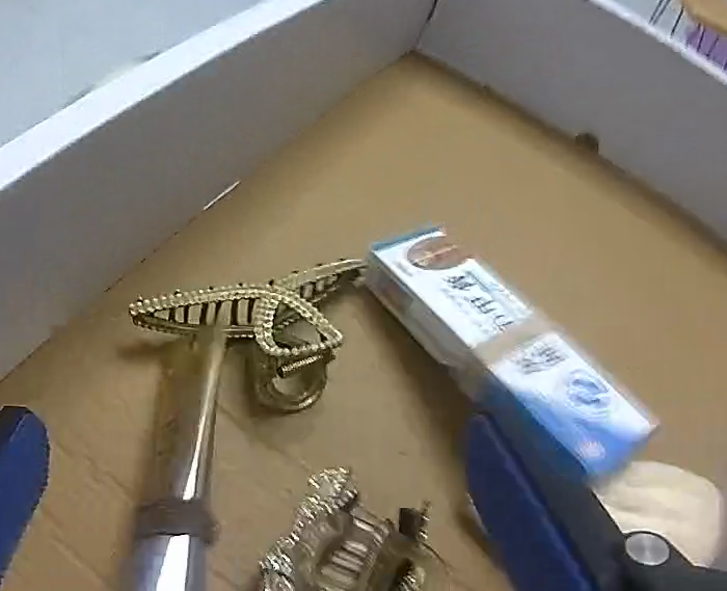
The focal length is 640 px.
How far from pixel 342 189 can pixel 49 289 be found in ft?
0.507

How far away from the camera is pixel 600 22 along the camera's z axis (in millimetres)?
358

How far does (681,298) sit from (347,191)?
0.201 meters

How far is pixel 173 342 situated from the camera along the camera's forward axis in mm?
244

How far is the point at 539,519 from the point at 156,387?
0.587 ft

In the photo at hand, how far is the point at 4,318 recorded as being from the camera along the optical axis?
0.192 m

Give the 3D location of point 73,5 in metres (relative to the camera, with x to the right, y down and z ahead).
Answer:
(-0.654, -0.671, 1.255)

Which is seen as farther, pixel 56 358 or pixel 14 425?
pixel 56 358

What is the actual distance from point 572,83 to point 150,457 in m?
0.336

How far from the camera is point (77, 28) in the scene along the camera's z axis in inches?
47.43

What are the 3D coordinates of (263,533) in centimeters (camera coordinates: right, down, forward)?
(-3.2, 8.3, 20.9)

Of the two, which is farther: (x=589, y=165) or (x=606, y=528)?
(x=589, y=165)

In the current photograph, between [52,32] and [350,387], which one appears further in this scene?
[52,32]

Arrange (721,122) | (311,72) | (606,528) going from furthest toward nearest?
1. (721,122)
2. (311,72)
3. (606,528)

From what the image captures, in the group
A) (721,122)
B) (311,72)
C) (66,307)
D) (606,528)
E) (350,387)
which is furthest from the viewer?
(721,122)

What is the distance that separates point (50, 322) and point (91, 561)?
0.302ft

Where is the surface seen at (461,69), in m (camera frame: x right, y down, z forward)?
(0.071, -0.152, 0.414)

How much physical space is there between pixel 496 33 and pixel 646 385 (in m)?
0.241

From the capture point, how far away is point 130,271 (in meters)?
0.254

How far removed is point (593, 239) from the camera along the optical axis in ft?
1.129

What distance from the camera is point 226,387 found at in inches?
9.37

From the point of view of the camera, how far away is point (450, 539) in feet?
0.748

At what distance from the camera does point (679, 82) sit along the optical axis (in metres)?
0.354
